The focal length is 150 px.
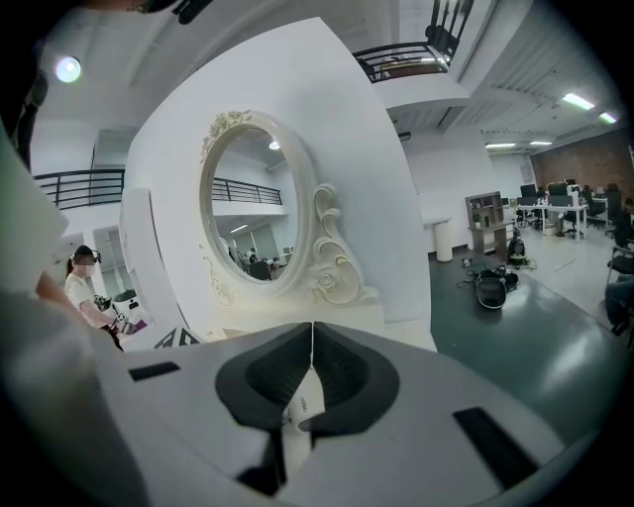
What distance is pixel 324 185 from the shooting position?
341 mm

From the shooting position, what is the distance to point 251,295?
524 millimetres

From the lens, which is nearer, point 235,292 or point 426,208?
point 235,292

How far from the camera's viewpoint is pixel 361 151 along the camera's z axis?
327 mm

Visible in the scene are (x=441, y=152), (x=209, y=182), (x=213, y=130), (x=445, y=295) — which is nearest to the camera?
(x=213, y=130)

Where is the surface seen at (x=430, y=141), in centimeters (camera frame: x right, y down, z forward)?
(204.3, -196.4, 196.9)

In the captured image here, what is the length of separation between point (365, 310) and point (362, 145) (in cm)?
42.9

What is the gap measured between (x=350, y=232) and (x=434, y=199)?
2.841m

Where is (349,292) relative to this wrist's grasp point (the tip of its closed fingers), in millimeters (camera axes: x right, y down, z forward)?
(88, 60, 269)

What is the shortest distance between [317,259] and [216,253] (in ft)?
1.481

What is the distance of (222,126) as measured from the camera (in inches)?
15.30

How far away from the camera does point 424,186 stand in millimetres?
2222

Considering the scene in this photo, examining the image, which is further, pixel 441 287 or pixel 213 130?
pixel 441 287

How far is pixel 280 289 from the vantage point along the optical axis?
452mm

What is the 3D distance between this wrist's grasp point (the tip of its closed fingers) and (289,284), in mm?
339

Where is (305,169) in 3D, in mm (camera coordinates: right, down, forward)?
(-30, -196, 344)

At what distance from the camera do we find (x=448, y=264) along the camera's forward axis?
2.054m

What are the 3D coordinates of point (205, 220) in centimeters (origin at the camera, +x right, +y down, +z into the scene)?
(-47.6, -12.2, 54.1)

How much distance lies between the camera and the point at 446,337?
907 millimetres

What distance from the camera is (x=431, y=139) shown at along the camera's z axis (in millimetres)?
1951

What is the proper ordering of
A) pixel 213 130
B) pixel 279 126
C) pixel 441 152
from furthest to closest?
pixel 441 152 > pixel 213 130 > pixel 279 126

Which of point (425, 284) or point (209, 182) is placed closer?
point (425, 284)

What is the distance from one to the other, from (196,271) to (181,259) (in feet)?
0.671

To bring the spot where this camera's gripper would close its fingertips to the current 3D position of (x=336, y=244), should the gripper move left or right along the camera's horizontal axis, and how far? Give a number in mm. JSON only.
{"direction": "right", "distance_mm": 52}

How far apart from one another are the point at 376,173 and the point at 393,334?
16.36 inches

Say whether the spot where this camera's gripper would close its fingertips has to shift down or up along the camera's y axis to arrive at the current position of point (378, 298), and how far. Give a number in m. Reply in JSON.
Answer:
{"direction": "down", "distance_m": 0.077}

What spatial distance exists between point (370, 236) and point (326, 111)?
0.363 metres
